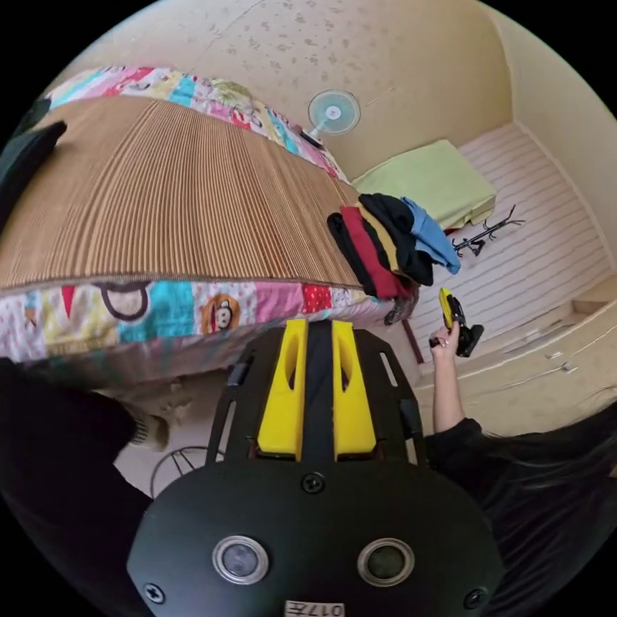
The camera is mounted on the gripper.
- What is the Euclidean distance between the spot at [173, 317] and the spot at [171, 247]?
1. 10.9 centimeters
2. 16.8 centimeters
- 1.
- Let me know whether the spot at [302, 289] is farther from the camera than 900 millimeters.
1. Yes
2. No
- 2.
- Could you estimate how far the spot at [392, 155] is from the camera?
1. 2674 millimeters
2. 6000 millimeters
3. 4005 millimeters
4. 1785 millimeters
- 4.
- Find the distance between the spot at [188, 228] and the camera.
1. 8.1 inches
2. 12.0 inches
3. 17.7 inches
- 2.
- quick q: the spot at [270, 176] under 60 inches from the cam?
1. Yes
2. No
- 1.
